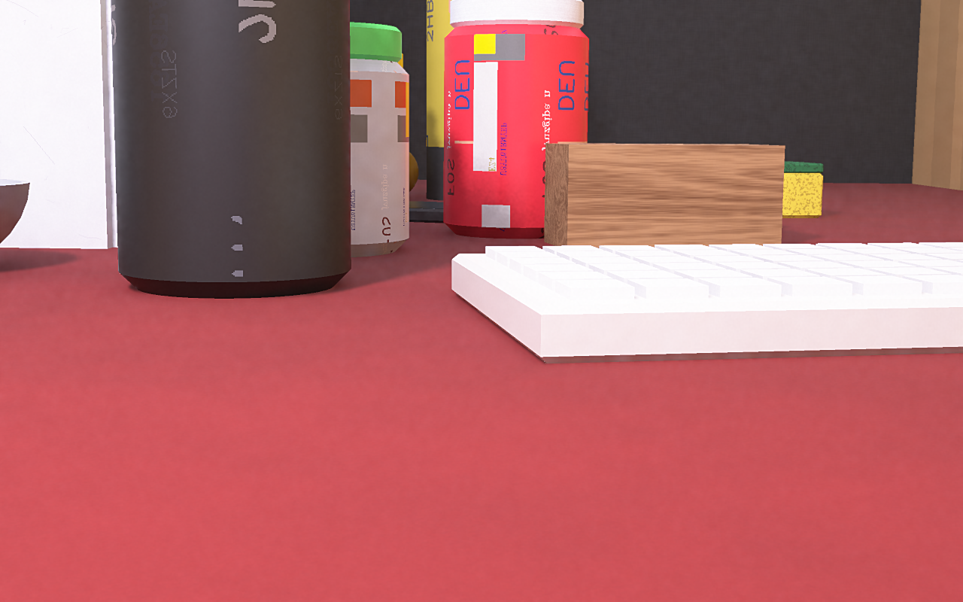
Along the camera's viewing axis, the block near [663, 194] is 61cm out.
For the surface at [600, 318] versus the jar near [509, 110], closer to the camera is the surface at [600, 318].
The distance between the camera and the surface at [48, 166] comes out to 59cm.
